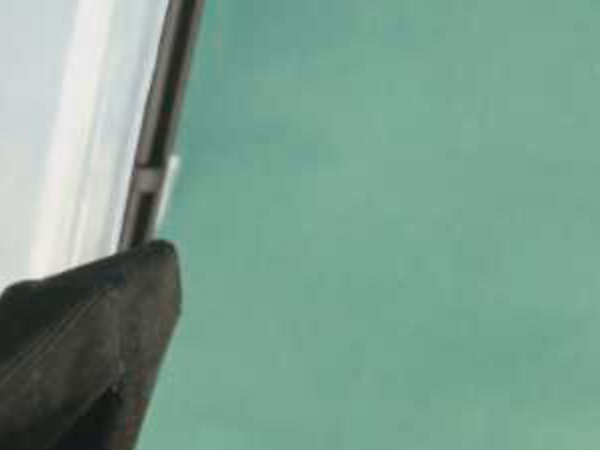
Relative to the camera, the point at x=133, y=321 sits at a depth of 0.14 metres.
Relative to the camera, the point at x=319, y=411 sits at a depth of 0.38 metres.
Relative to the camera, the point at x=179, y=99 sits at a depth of 0.25 metres.
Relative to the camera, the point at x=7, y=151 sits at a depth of 0.21 metres.
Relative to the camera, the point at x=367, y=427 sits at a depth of 0.38 metres.
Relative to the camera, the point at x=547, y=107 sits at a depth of 0.34 metres.
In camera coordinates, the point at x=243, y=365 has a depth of 0.38 metres.
